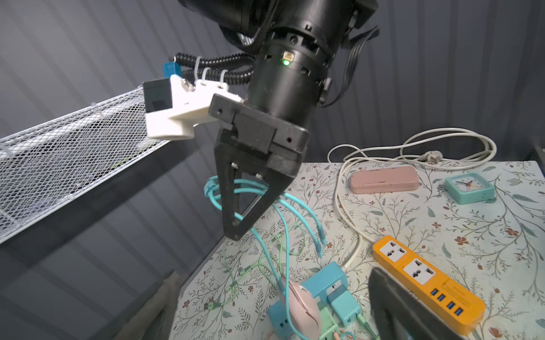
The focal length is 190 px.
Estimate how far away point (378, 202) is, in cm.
51.4
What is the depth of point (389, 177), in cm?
52.8
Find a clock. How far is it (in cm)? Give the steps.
Location: (469, 188)
Edges: (467, 172), (472, 203)
Span in pixels = sqrt((472 - 467)^2 + (203 - 172)^2) = 31 px
True span ≈ 7.1 cm
Distance from the camera = focal length * true span / span in pixels = 190 * 7.1 / 31 = 43.5 cm
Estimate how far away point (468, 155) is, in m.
0.54
